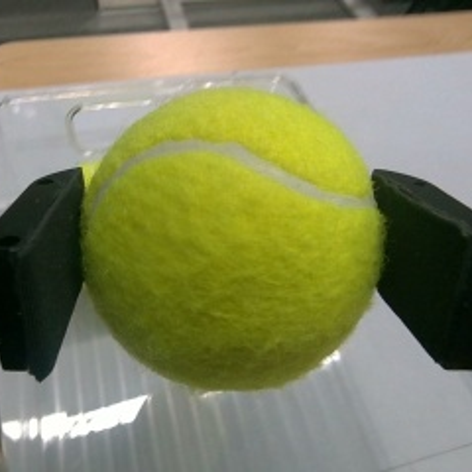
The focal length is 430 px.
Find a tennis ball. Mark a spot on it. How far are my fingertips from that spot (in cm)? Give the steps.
Where the fingertips would meet: pixel (217, 217), depth ≈ 10.8 cm
Tennis ball: pixel (229, 240), depth ≈ 7.9 cm
Ahead = object depth − fingertip depth = 7.9 − 10.8 = -2.9 cm
Right of the fingertips ≈ 0.1 cm
Down from the fingertips ≈ 0.6 cm
Total distance = √(ahead² + right² + down²) = √((-2.9)² + 0.1² + 0.6²) = 3.0 cm
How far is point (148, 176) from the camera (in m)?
0.084
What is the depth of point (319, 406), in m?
0.204
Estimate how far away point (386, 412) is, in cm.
20.6
